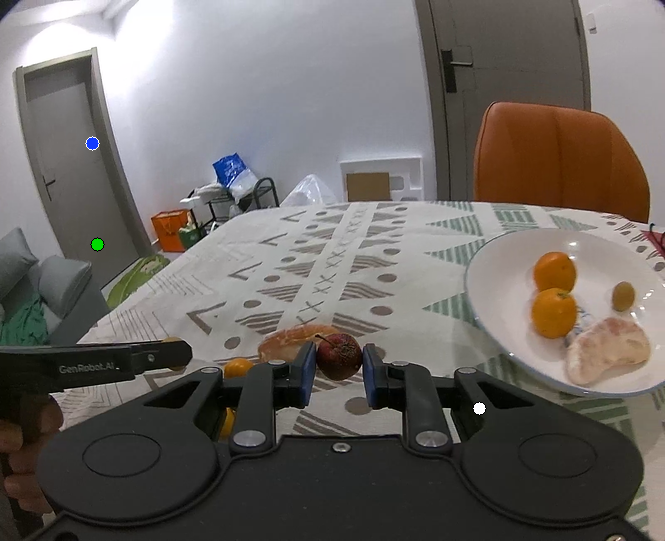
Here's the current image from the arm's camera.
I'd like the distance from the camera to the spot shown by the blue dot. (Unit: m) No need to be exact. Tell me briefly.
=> Close to 1.77 m.
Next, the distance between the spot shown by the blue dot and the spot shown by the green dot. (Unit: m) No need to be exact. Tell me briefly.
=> Around 0.86 m, point to point.
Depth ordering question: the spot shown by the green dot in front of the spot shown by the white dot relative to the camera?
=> no
